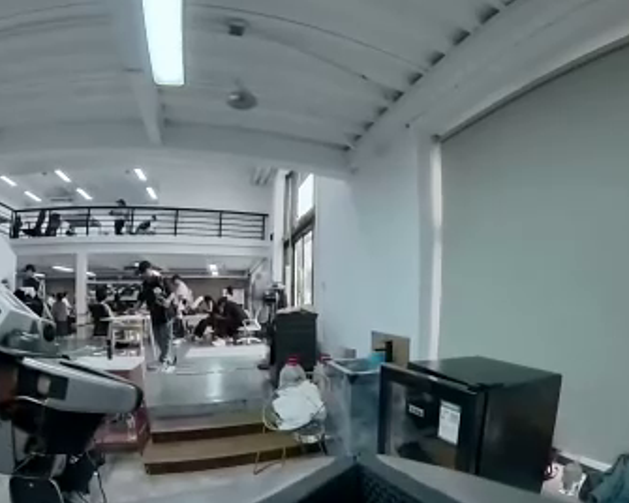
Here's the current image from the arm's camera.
[request] From where the camera is, is the spot at pixel (310, 363) the more distant one compared to the spot at pixel (286, 374)? (Y/N)
[reply] Y.
[request] what is distance of the spot at pixel (408, 194) to the camera
[reply] 2.2 metres.
[request] What's the depth of the spot at pixel (438, 175) in this frame?
[reply] 2.1 metres.
